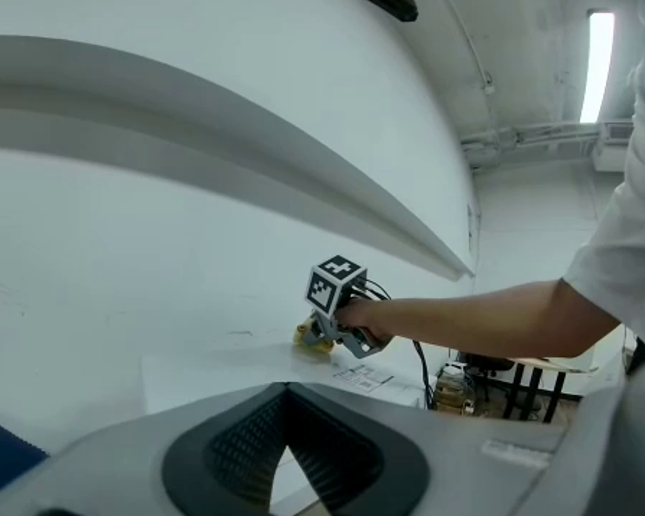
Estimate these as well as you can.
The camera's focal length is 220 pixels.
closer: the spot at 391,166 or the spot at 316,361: spot at 316,361
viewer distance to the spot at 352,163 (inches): 25
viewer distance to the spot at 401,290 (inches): 49
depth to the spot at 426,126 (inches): 51
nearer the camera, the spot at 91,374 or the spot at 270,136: spot at 91,374
